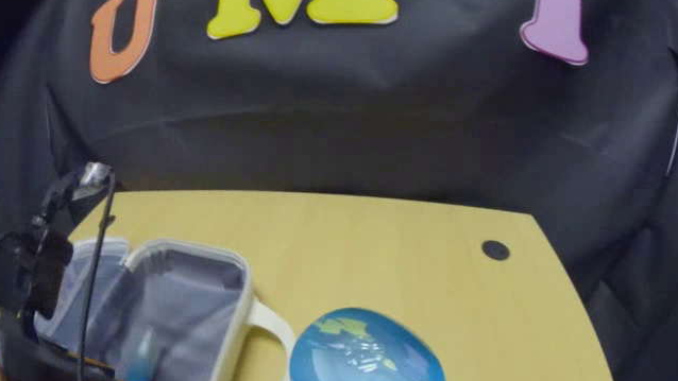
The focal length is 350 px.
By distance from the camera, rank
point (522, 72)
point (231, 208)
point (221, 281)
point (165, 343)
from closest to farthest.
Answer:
1. point (165, 343)
2. point (221, 281)
3. point (522, 72)
4. point (231, 208)

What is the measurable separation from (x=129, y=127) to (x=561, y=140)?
3.002 feet

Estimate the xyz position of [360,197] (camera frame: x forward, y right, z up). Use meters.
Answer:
(0.631, 0.041, -0.016)

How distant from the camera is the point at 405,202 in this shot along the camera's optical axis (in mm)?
618

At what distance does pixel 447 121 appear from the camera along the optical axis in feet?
1.829

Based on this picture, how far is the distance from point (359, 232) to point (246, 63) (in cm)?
40.5

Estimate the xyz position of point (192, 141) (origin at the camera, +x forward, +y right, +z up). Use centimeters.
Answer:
(64.9, -30.4, 12.8)

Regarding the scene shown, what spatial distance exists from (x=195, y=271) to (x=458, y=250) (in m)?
0.398

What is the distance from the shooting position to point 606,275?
0.678m

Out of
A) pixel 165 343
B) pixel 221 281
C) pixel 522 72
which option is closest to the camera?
pixel 165 343

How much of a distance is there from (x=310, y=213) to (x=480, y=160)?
1.090ft

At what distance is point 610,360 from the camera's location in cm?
61.5

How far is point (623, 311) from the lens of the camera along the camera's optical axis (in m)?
0.618

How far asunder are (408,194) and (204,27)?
0.558 m

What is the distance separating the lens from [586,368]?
0.276 m

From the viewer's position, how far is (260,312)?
349mm

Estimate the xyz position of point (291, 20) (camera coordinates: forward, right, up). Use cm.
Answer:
(51.3, -8.7, 34.6)

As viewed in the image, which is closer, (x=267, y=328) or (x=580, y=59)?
(x=267, y=328)

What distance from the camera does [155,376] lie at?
281mm

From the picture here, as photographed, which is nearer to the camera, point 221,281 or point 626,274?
point 221,281

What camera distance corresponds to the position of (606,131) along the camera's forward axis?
1.643ft

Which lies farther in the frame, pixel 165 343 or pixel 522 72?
pixel 522 72

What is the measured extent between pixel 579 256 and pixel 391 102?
0.618 metres
